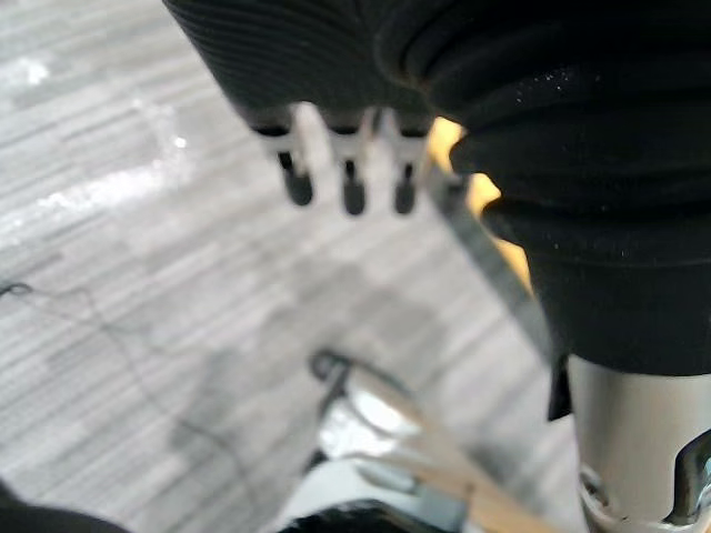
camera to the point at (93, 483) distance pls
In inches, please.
17.3 in.
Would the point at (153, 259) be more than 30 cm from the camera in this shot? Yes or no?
Yes.
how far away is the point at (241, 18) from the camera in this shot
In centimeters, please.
6.8 cm.
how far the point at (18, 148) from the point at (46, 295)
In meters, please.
0.241 m.
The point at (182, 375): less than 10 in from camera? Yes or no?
No.
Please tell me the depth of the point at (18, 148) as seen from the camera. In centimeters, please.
50.8 cm.
